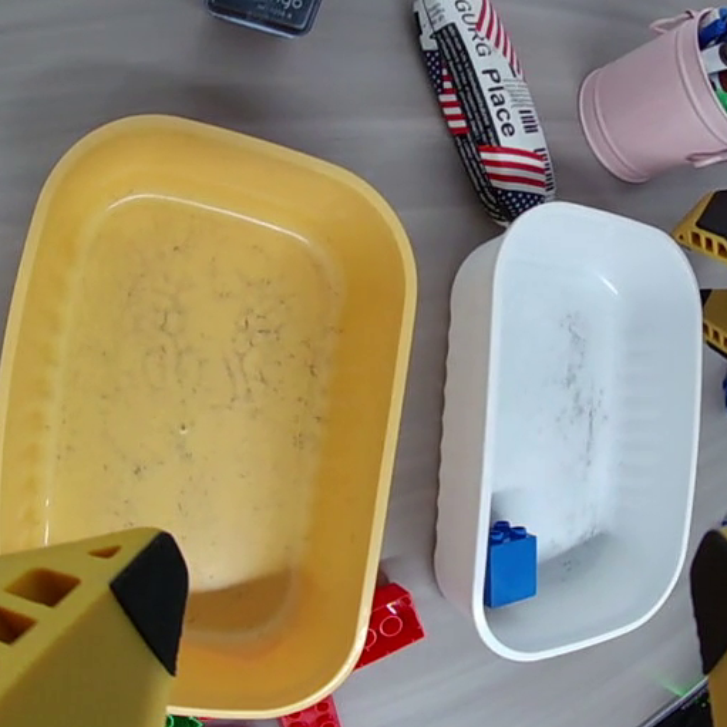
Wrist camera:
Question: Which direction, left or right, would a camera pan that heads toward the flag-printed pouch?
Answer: Right

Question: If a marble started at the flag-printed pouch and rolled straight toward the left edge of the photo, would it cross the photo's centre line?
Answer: Yes

